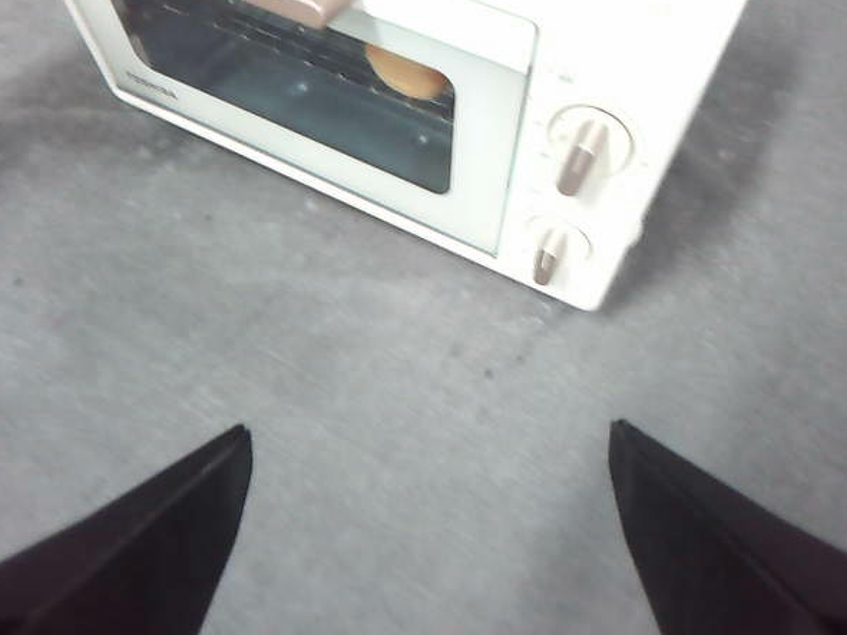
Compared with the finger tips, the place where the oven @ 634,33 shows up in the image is higher.
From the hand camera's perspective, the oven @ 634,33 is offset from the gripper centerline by 73 mm up.
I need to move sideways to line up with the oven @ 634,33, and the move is 73 mm to the right.
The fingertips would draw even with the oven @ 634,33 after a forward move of 149 mm.
